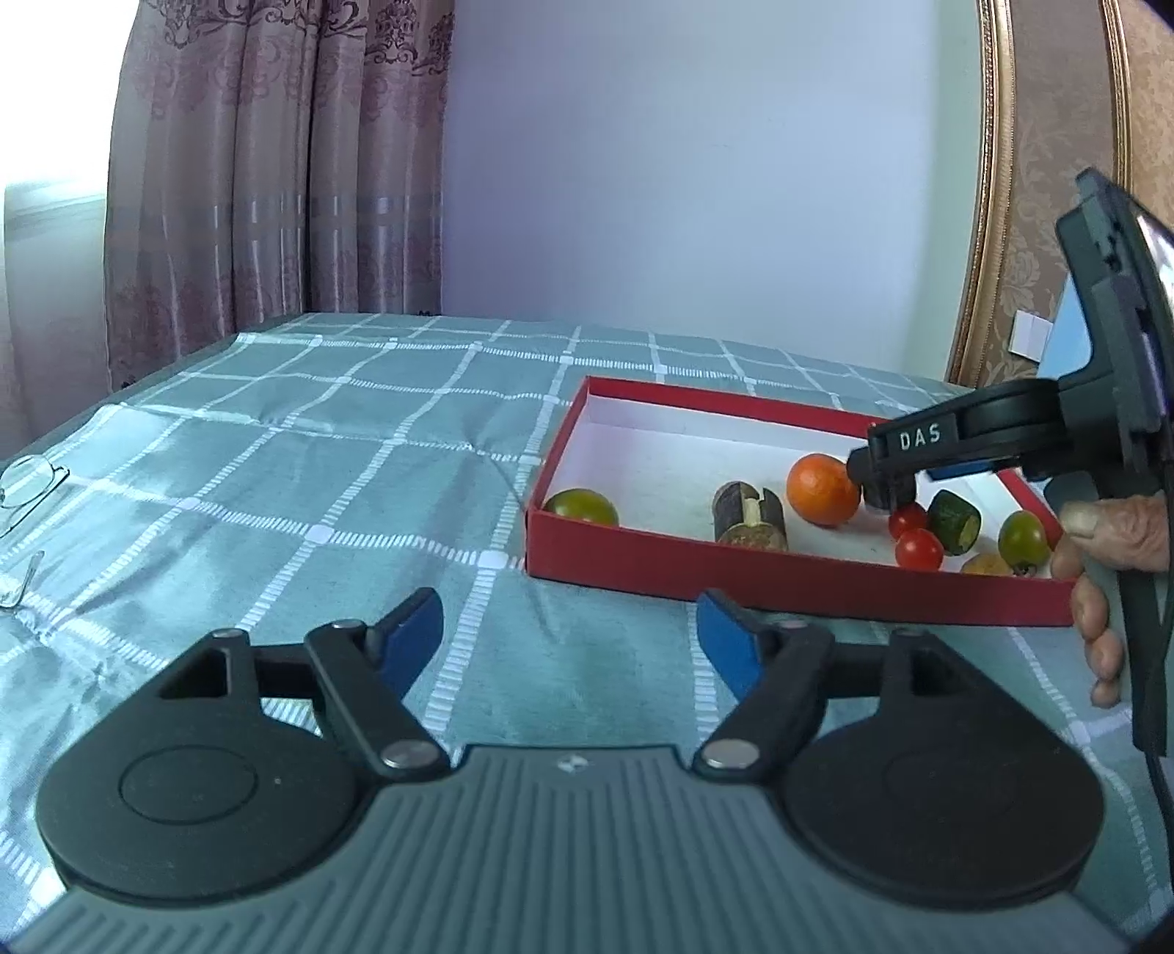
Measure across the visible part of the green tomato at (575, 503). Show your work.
Real size ~ 3.0 cm
Edge pixels: (549, 498), (616, 512)
Size in pixels = sqrt((616 - 549)**2 + (512 - 498)**2) = 68 px
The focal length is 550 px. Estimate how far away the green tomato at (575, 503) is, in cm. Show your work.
Depth = focal length * real size / size in pixels = 550 * 3.0 / 68 = 24.3 cm
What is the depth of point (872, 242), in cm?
95.1
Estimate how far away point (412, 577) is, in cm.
22.1
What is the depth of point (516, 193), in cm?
117.2
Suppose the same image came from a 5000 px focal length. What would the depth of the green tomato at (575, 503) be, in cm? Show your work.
Depth = focal length * real size / size in pixels = 5000 * 3.0 / 68 = 220.6 cm
